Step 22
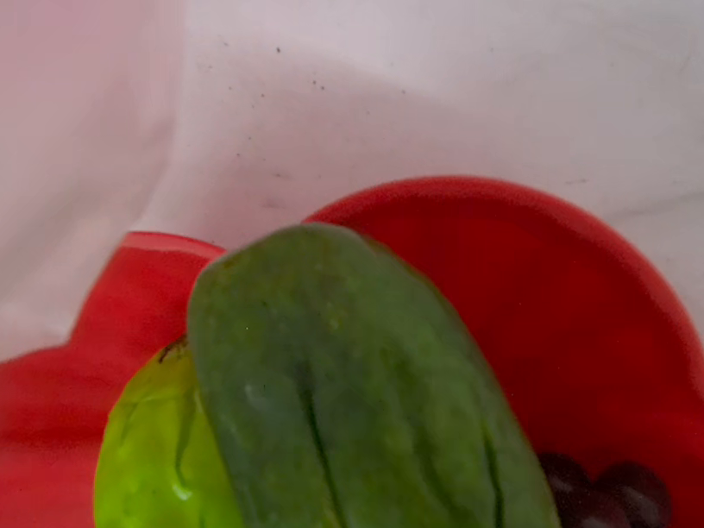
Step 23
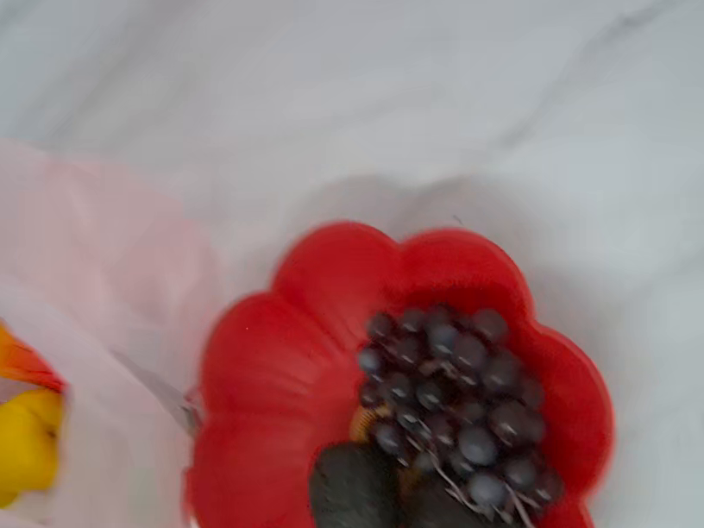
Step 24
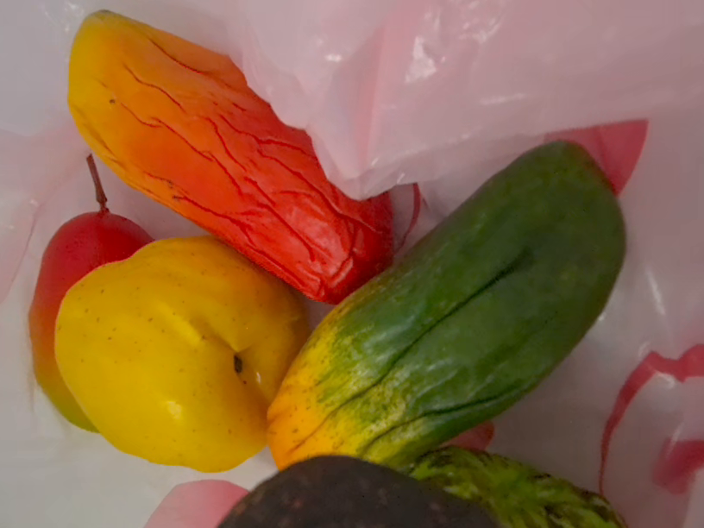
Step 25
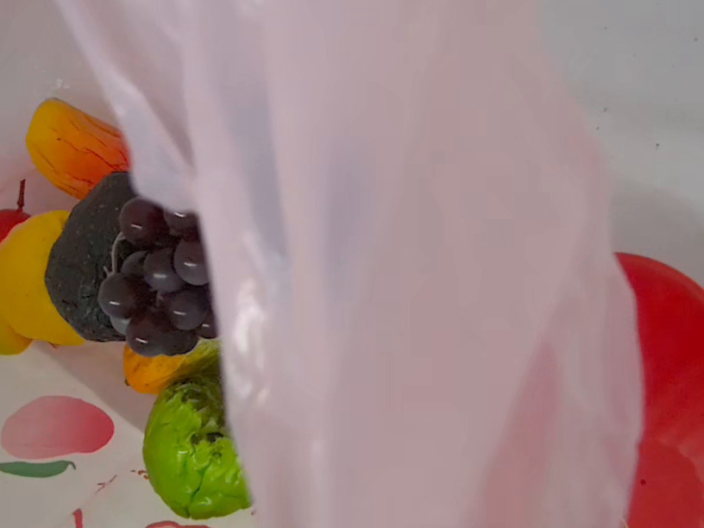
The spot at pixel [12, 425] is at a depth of 37.3 centimetres.
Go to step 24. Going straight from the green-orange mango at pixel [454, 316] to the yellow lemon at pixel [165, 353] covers 8.2 centimetres.
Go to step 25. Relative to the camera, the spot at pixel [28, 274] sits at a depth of 30.0 centimetres.
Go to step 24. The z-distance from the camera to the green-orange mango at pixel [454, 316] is 13.4 centimetres.
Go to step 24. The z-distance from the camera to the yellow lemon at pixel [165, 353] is 16.2 centimetres.
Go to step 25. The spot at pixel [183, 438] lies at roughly 26.7 centimetres from the camera.
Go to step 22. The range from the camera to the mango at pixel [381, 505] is 7.5 centimetres.
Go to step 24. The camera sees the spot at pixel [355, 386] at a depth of 14.6 centimetres.
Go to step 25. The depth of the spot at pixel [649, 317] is 24.6 centimetres.
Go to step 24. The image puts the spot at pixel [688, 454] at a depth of 15.0 centimetres.
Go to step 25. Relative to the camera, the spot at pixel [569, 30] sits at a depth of 31.1 centimetres.
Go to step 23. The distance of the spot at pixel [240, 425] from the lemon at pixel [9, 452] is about 17.3 centimetres.
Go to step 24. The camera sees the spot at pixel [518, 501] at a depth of 14.5 centimetres.
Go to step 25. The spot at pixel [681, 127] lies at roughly 29.0 centimetres from the camera.
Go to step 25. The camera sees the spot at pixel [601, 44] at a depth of 30.6 centimetres.
